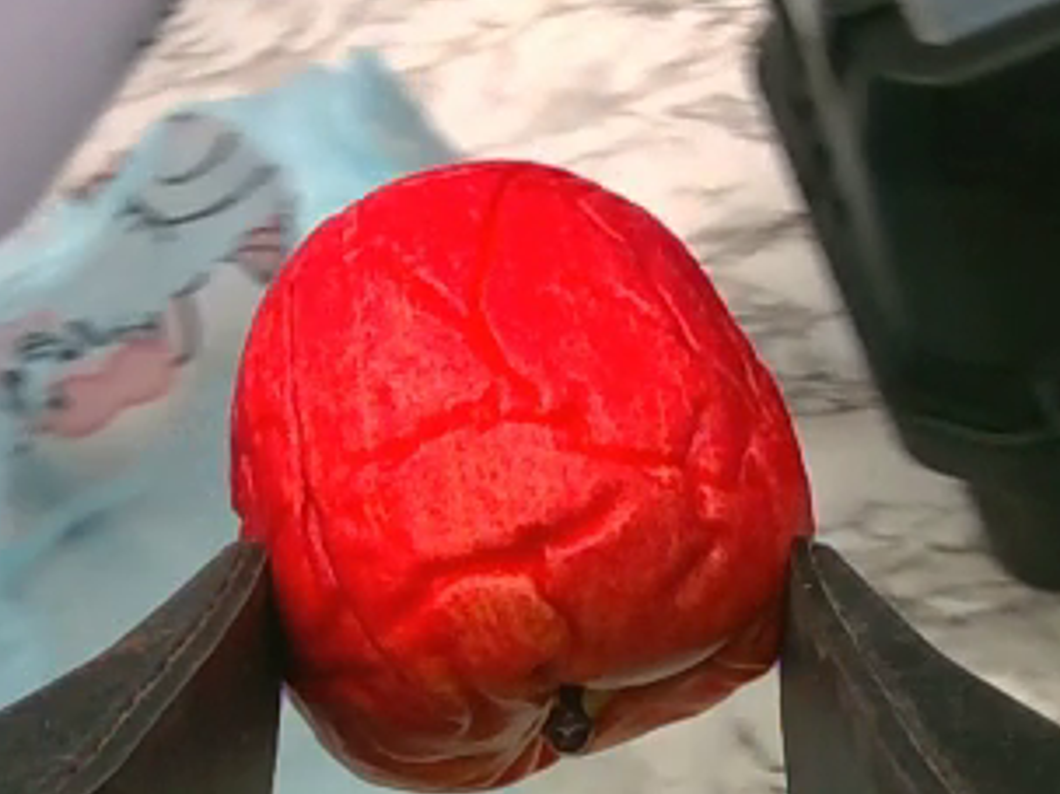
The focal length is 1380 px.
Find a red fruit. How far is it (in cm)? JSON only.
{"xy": [523, 473], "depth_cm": 12.7}
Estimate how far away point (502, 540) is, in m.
0.125
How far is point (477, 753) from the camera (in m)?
0.135
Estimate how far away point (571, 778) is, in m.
0.452
